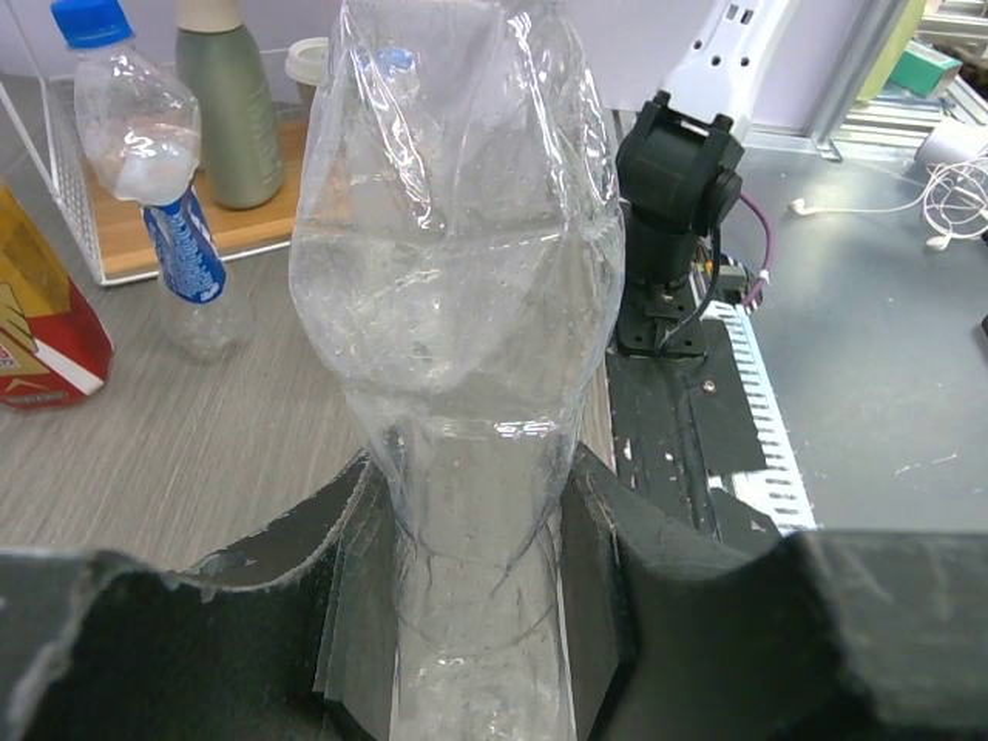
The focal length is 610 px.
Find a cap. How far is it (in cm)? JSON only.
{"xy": [90, 23], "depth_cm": 28.4}
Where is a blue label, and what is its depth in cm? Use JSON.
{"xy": [193, 270], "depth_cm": 36.8}
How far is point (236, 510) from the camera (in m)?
0.364
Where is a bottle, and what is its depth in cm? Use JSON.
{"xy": [135, 111], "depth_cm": 31.3}
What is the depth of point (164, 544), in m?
0.347
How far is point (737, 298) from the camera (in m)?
0.534
